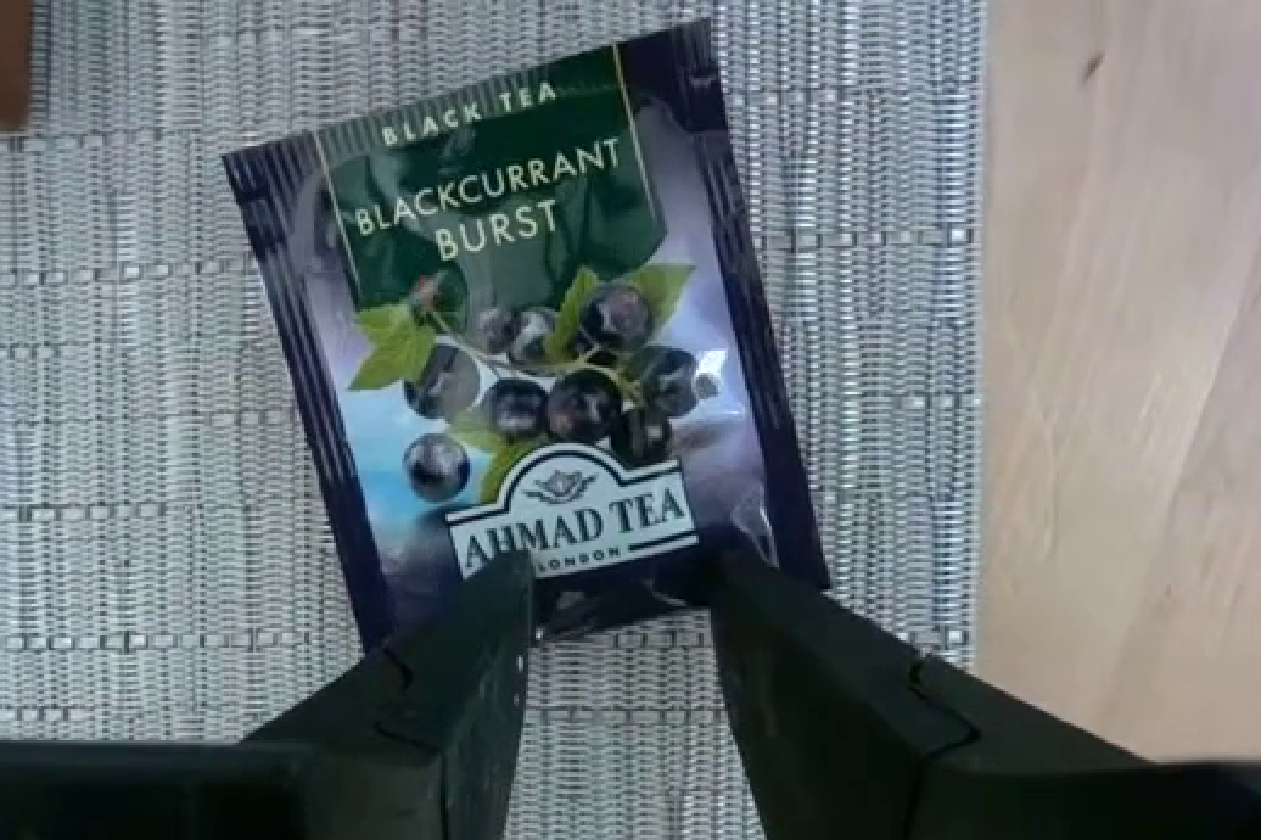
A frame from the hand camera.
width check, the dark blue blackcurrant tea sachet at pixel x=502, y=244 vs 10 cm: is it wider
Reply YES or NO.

NO

